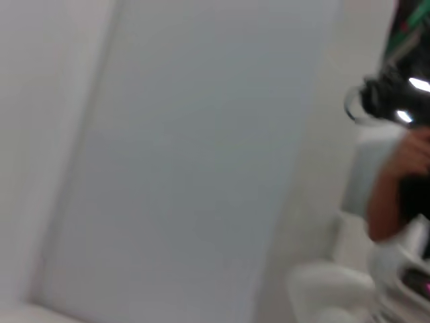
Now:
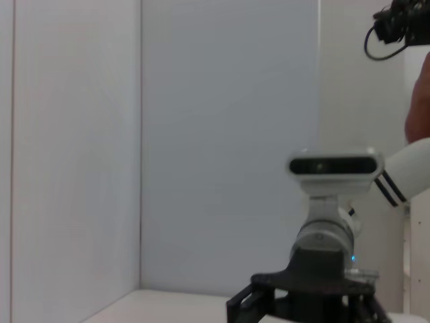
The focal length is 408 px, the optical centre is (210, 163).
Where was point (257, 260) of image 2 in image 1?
[176, 301]
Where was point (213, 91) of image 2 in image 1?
[187, 96]
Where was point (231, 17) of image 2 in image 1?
[232, 21]
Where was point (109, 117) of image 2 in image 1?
[54, 83]
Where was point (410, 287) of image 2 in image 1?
out of view
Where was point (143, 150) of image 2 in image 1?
[81, 134]
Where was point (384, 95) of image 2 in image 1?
[336, 154]
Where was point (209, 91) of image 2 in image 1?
[182, 94]
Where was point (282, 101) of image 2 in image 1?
[259, 133]
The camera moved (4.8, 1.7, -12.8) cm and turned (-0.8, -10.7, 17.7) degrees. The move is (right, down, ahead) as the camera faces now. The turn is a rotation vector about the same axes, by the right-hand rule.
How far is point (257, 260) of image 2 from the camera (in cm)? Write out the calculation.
Match in image 1: (176, 301)
Lens distortion: small
Corrected for the turn = (176, 301) rotated by (0.8, 10.7, -17.7) degrees = (294, 288)
Shift in x = 294 - 257 = 37 px
Pixels from centre = 294 - 210 = 84 px
Depth = (focal length · move right - pixels from centre · move ahead) / shift = (408 · 4.8 - 84 · (-12.8)) / 37 = (1958.4 - (-1075.2)) / 37 = 3033.6 / 37 = 82.0 cm
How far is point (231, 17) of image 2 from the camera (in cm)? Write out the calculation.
Match in image 1: (232, 21)
Lens distortion: small
Corrected for the turn = (232, 21) rotated by (0.8, 10.7, -17.7) degrees = (262, 0)
Shift in x = 262 - 231 = 31 px
Pixels from centre = 262 - 210 = 52 px
Depth = (focal length · move right - pixels from centre · move ahead) / shift = (408 · 4.8 - 52 · (-12.8)) / 31 = (1958.4 - (-665.6)) / 31 = 2624 / 31 = 84.6 cm
